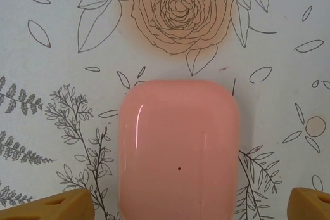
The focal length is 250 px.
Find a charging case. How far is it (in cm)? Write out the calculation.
Location: (177, 158)
Endpoints: (118, 158), (237, 161)
Size in pixels = sqrt((237 - 118)^2 + (161 - 158)^2) = 119 px
Actual size ≈ 4.3 cm
Depth = focal length * actual size / size in pixels = 250 * 4.3 / 119 = 9.0 cm
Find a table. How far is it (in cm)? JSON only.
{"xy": [302, 22], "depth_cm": 10.6}
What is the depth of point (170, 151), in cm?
8.5
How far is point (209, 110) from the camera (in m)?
0.09
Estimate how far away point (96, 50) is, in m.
0.10
